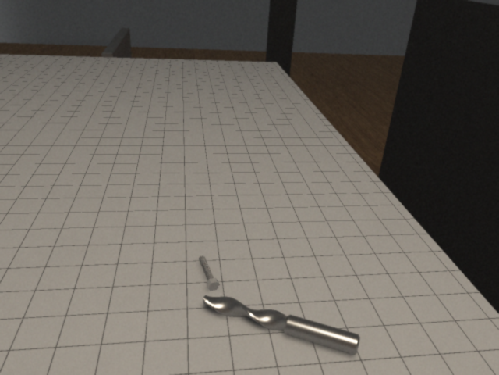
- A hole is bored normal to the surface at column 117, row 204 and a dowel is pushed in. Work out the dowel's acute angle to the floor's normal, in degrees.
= 0
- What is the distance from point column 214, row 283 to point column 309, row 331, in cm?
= 7
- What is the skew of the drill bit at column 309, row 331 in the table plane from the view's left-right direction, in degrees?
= 19
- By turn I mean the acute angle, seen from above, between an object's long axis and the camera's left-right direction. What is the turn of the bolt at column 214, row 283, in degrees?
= 70
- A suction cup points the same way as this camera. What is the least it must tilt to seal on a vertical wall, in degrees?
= 28
